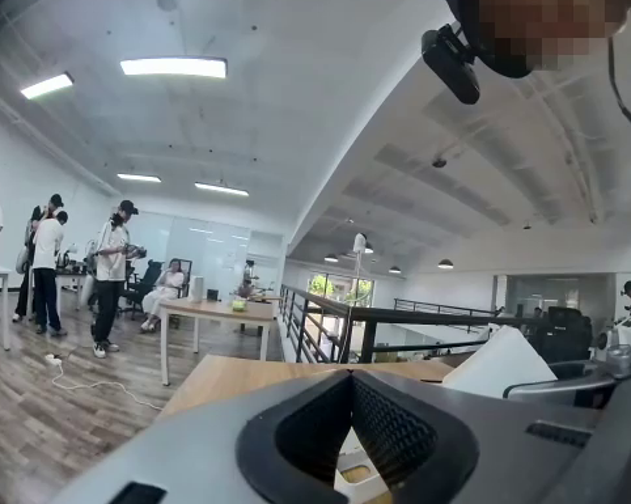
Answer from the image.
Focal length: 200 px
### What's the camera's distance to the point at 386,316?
approximately 1.05 m

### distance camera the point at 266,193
approximately 5.39 m

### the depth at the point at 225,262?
approximately 4.91 m

